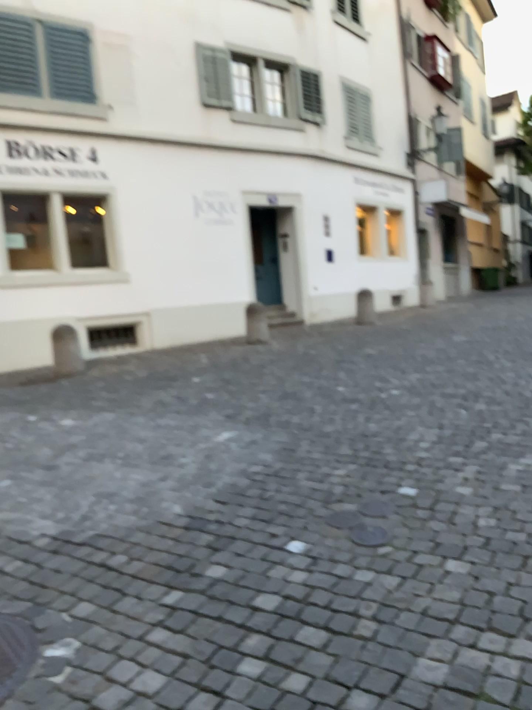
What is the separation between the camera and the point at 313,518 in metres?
2.93

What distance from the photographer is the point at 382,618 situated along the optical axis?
2117mm

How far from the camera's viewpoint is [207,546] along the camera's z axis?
109 inches

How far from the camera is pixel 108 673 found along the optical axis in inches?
78.6

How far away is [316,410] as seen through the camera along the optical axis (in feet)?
15.5

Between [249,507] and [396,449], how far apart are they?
1.10m

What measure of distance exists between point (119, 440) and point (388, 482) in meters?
2.09

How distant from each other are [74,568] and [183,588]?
58cm

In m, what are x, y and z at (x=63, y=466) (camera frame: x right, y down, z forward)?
(-1.34, 0.79, 4.00)

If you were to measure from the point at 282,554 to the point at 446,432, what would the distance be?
5.75 ft

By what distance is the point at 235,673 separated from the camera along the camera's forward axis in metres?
1.94

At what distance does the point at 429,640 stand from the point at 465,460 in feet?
5.33

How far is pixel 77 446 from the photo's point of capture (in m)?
4.36

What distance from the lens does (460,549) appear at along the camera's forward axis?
2.51 metres

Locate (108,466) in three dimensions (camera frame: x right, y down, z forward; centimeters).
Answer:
(-103, 78, 392)

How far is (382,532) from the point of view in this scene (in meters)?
2.72

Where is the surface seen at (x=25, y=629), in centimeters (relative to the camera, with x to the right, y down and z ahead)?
(-92, 109, 231)
